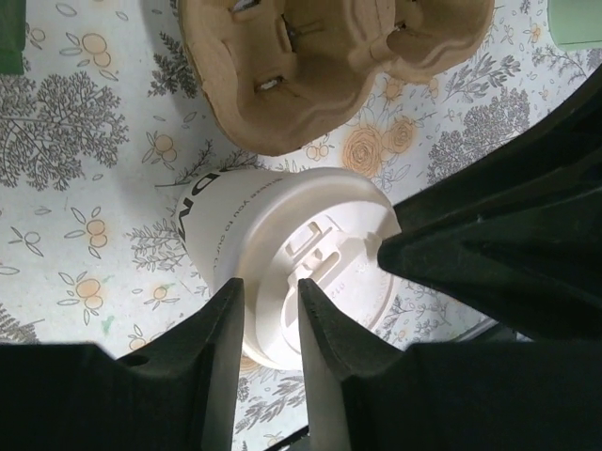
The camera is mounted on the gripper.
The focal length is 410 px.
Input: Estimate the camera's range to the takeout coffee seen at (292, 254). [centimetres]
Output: The takeout coffee seen at (292, 254) sits about 15.1cm away.
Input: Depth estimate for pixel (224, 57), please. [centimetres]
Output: Somewhere near 18.7cm.
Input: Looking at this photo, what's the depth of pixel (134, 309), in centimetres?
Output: 24.6cm from the camera.
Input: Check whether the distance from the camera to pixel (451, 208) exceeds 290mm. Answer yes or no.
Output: No
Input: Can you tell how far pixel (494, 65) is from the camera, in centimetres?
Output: It's 37.6cm away.
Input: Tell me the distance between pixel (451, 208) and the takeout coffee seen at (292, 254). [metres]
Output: I'd say 0.077m.
